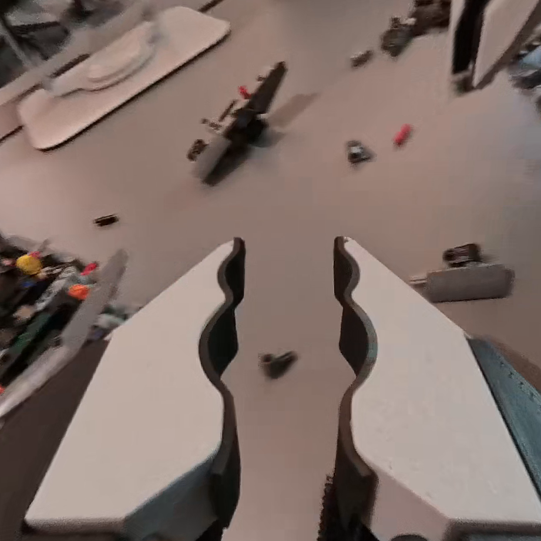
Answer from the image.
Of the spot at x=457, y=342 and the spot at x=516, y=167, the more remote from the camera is the spot at x=516, y=167.
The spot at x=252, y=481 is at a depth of 19 centimeters.
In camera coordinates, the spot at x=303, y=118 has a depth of 34 centimeters.
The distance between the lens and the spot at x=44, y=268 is 29 centimeters.
